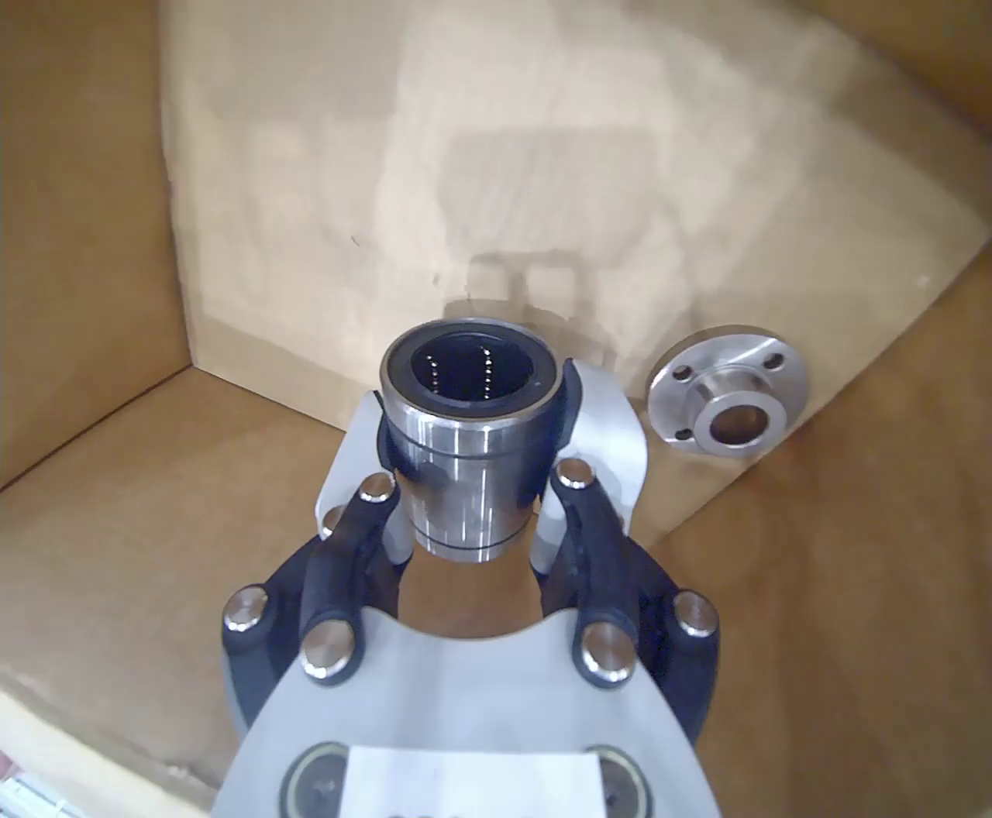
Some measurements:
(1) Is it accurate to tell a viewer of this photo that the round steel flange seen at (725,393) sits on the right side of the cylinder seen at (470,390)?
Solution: yes
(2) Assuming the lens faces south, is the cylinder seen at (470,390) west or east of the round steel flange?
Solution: east
